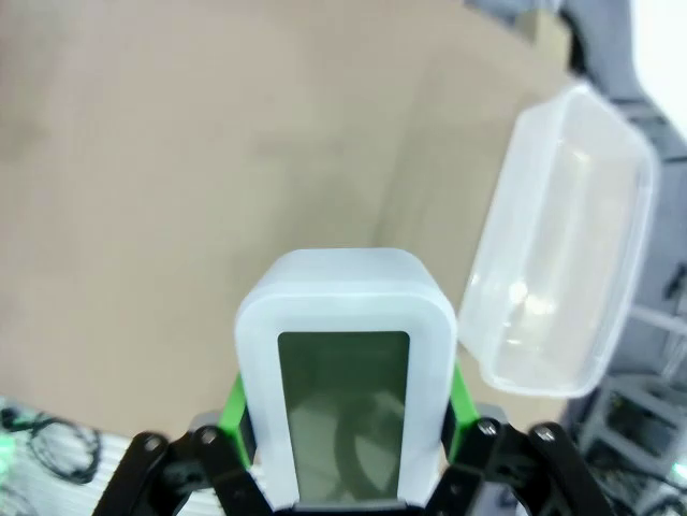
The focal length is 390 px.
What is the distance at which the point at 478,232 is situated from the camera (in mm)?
438

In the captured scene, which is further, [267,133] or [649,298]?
[649,298]

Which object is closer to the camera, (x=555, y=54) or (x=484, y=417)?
(x=484, y=417)

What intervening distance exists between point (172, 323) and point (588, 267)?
53.3 cm

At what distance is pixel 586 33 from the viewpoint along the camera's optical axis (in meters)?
1.452

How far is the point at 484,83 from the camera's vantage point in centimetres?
40.0

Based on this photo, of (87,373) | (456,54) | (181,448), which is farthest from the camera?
(456,54)

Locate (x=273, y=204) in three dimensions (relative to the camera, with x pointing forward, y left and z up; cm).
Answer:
(37.2, 6.9, 5.9)

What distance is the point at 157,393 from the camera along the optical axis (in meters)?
0.380

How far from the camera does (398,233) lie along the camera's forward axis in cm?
41.2

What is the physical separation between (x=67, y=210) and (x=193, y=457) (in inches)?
13.50

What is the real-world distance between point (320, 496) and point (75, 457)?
630 mm

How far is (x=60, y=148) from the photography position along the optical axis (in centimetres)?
30.2

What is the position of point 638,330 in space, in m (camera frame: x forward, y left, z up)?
(2.047, -1.957, -0.428)

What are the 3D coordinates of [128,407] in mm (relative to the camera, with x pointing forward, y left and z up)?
(374, 243, -160)

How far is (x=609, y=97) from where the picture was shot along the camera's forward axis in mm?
1547

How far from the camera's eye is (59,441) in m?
0.481

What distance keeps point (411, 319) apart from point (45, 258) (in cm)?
39.2

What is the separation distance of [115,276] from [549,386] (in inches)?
19.35

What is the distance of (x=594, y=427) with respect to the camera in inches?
74.61

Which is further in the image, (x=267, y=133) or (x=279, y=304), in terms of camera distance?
(x=267, y=133)

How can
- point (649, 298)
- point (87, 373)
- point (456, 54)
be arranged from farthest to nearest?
point (649, 298), point (456, 54), point (87, 373)

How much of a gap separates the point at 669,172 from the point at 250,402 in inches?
114.88
